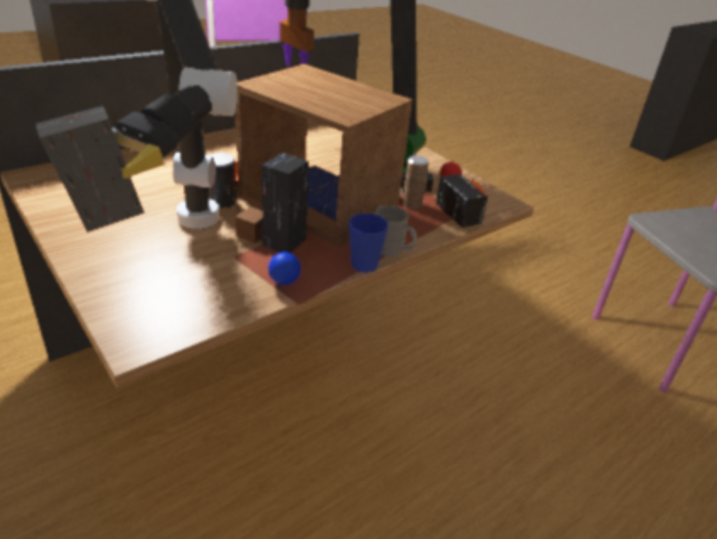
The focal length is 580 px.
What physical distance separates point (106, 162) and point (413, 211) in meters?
0.851

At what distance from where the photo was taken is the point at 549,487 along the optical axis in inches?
64.85

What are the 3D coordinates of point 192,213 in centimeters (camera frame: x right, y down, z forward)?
(-38.0, -13.1, 135.3)

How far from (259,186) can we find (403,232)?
436 millimetres

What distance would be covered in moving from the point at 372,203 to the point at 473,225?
0.274m

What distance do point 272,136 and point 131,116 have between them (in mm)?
623

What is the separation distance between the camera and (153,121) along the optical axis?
869 millimetres

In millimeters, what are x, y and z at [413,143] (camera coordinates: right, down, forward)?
(152, -347, 1578)

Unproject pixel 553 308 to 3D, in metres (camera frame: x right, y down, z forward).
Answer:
(0.773, 0.152, 2.295)

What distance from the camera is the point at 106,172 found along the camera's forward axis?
82.2 cm

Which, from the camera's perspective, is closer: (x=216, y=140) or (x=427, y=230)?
(x=427, y=230)

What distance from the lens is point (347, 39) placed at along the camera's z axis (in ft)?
6.326

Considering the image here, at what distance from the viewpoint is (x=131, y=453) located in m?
1.648

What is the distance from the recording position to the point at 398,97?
1.340m

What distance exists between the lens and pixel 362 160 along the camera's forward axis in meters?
1.271

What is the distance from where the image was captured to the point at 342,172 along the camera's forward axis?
48.82 inches

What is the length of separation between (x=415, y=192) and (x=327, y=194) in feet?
0.740

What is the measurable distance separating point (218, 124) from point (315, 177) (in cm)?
46.7

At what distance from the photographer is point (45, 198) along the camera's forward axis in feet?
4.667
